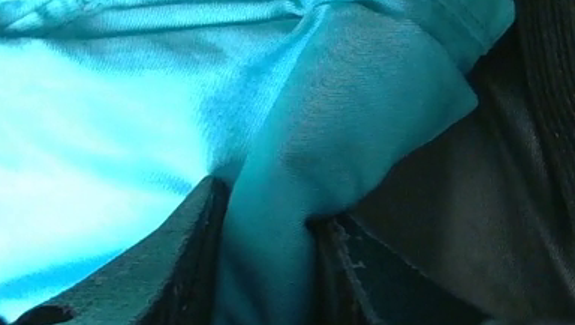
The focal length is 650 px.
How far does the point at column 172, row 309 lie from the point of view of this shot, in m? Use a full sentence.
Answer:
From the lens, the point at column 172, row 309 is about 0.080 metres away.
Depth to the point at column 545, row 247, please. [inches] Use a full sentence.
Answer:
The point at column 545, row 247 sits 5.5 inches from the camera.
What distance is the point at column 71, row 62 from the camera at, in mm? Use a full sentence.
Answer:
In camera coordinates, the point at column 71, row 62 has a depth of 146 millimetres.
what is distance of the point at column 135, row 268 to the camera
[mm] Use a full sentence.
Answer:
The point at column 135, row 268 lies at roughly 92 millimetres from the camera.
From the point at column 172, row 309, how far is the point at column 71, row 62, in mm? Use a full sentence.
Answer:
Between the point at column 172, row 309 and the point at column 71, row 62, the distance is 85 millimetres.
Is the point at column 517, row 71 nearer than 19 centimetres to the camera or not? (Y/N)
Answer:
Y
